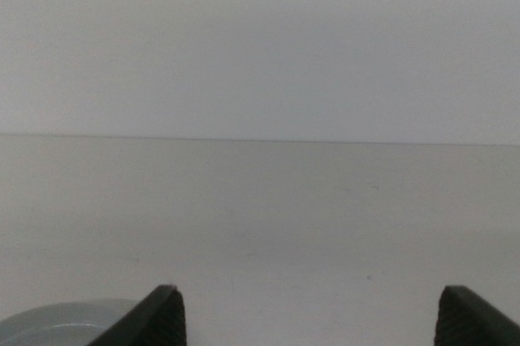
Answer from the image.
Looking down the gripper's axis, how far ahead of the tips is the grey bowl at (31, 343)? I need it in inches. roughly 10.3 in
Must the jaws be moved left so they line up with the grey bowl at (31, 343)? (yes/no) yes
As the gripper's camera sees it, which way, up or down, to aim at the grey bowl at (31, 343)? down
